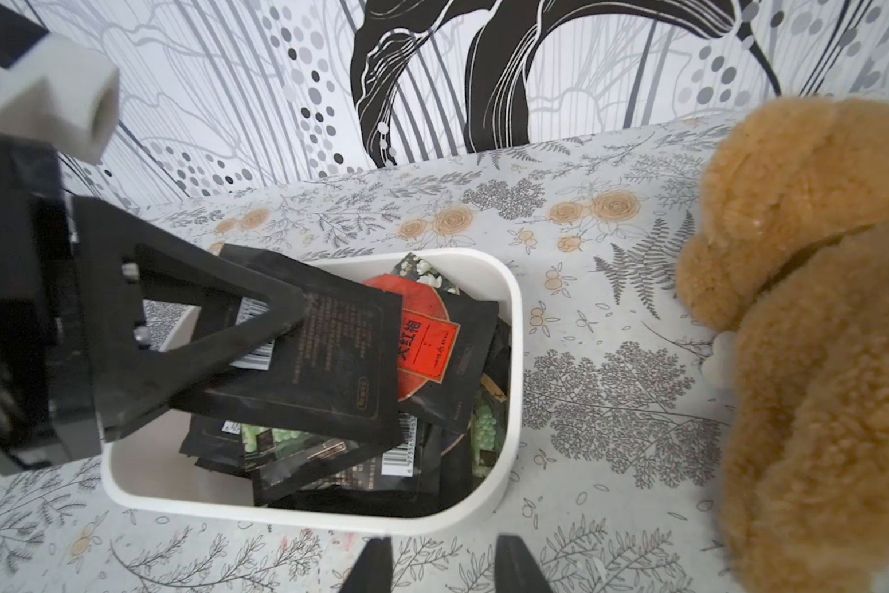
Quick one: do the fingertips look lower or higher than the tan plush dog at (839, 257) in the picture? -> Lower
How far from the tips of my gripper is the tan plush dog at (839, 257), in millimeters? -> 185 mm
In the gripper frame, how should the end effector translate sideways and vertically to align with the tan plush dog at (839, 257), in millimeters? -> 156 mm to the right, 46 mm up
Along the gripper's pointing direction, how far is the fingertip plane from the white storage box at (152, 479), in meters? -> 0.110 m
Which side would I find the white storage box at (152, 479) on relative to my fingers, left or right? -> Left
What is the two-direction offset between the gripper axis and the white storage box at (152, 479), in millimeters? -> 179 mm to the left, 89 mm down
